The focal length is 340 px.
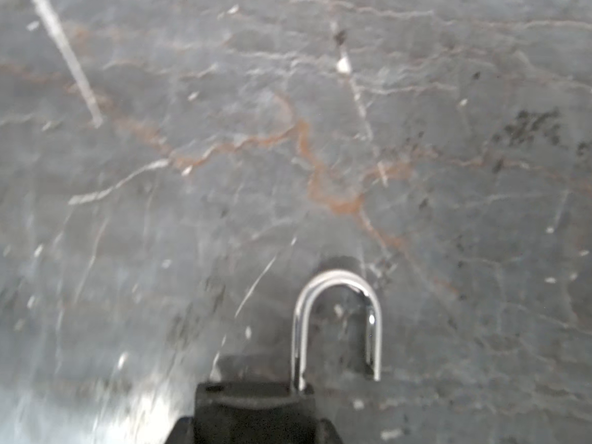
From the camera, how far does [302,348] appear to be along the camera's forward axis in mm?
99

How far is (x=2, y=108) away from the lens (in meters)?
0.099

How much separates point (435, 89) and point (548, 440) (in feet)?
0.322

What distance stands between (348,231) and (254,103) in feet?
0.150

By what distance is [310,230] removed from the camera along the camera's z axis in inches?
4.03

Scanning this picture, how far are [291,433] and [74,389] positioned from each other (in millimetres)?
66

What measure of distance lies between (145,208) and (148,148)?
1.7 cm

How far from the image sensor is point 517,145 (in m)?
0.109

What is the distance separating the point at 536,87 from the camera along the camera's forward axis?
11.1 centimetres

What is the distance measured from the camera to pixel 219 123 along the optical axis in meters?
0.103

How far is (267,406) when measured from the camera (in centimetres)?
8.3

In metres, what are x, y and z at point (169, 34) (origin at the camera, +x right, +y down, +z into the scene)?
(-0.040, -0.054, 0.104)

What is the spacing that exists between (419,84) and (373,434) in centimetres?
9.6

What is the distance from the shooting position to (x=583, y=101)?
0.365ft

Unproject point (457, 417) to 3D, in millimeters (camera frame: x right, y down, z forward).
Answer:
(45, 52, 101)

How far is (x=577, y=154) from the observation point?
110 millimetres

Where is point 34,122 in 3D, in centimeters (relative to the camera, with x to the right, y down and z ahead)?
(-8.2, -2.9, 9.9)

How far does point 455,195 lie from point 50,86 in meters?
0.127
